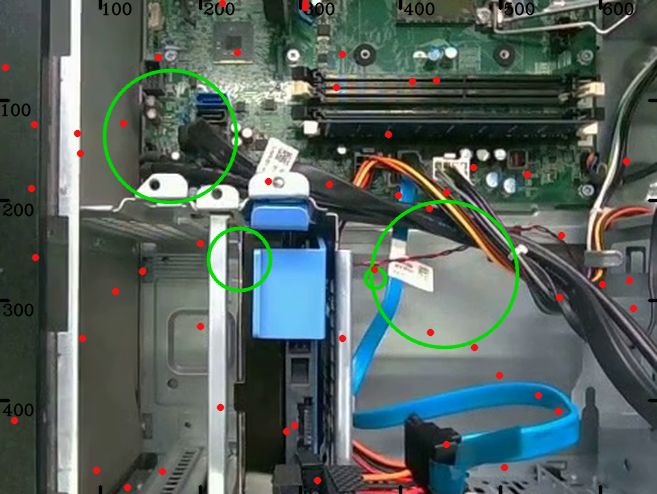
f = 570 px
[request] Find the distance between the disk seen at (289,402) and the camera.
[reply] 16.7 centimeters
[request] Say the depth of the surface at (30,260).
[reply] 14.4 centimeters
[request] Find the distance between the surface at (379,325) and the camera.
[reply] 25.3 centimeters
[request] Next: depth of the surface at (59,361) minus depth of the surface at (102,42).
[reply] -8.6 centimeters
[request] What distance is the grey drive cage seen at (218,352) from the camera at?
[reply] 16.5 centimeters
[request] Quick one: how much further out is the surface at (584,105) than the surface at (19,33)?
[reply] 15.9 centimeters
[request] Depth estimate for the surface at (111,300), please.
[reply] 25.6 centimeters
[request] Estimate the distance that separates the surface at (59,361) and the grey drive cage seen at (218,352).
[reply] 4.4 centimeters
